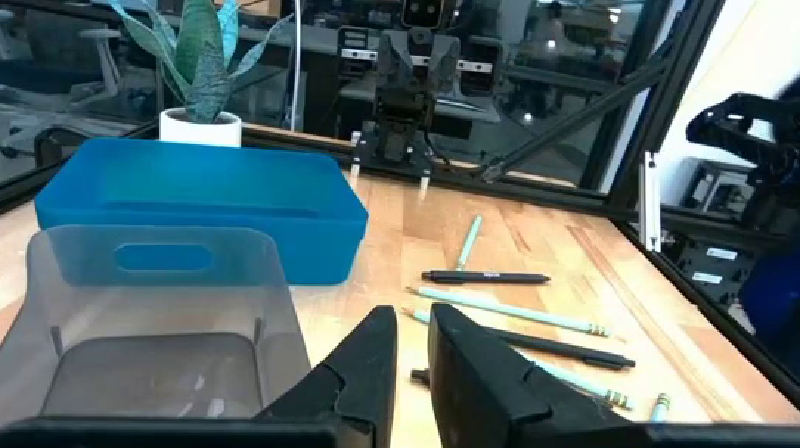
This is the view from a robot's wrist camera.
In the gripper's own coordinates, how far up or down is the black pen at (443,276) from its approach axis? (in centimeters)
13.7 centimeters down

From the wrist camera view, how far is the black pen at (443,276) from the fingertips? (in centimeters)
36.9 centimeters

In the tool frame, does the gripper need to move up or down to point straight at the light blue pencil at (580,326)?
down

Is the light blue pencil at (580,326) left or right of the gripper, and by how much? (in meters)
0.181 meters to the right

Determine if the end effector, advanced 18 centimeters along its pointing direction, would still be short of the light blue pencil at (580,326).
yes

